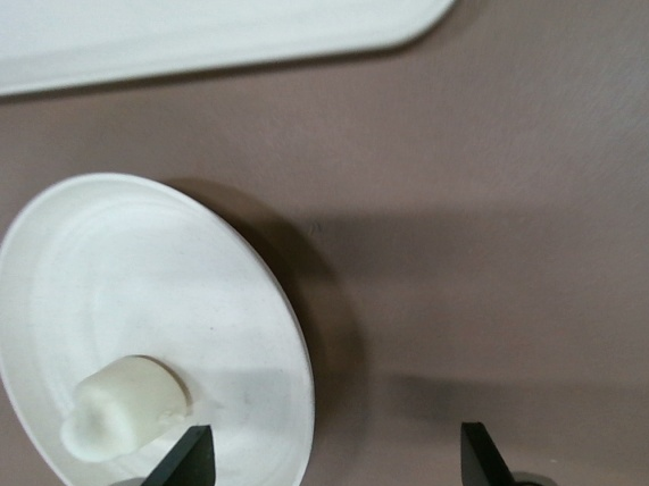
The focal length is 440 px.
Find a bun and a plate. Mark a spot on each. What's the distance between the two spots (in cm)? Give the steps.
Bun: at (119, 405), depth ≈ 22.2 cm
Plate: at (135, 285), depth ≈ 23.5 cm
Offset across the image ≈ 6.1 cm
Depth offset = 23.5 − 22.2 = 1.3 cm
Total distance = √(offset across the image² + depth offset²) = √(6.1² + 1.3²) = 6.2 cm
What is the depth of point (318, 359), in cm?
21.1
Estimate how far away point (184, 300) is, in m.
0.23
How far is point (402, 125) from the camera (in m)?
0.17
